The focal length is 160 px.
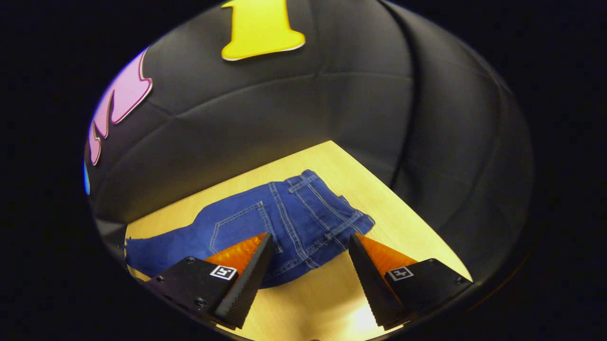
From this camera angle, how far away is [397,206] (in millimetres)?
226

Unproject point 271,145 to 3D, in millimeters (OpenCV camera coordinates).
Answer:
(-76, -75, 332)

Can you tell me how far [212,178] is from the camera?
319mm

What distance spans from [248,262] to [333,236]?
0.424ft

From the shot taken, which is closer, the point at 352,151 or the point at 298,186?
the point at 298,186

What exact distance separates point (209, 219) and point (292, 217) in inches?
6.44

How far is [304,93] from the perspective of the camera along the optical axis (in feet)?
0.86

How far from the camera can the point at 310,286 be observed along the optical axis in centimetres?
14.9

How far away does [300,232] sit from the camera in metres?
0.20

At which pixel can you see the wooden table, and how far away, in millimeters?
[408,222], 195 millimeters

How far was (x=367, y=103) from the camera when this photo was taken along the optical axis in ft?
1.05

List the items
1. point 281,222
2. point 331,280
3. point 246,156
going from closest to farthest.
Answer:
1. point 331,280
2. point 281,222
3. point 246,156

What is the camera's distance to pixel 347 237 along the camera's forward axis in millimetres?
183

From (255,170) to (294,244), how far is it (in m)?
0.25

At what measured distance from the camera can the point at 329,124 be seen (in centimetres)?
34.6

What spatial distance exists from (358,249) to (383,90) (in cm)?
39.8

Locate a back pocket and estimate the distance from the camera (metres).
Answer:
(237, 227), 0.218 metres

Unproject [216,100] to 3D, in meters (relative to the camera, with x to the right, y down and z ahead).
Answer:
(-0.154, -0.147, 0.201)

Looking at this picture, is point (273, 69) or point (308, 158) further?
point (308, 158)
